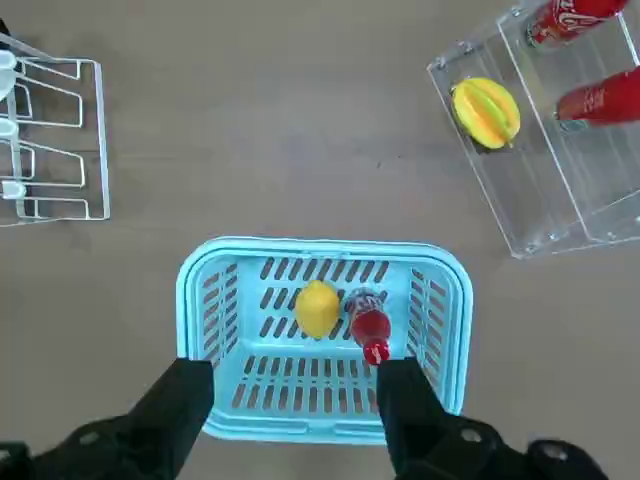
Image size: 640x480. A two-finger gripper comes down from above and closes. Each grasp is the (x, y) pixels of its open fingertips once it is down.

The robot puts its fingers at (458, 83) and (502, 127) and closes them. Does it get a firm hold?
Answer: No

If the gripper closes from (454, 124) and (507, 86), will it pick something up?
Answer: Yes

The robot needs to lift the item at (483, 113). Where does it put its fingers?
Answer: [[458, 134], [511, 89]]

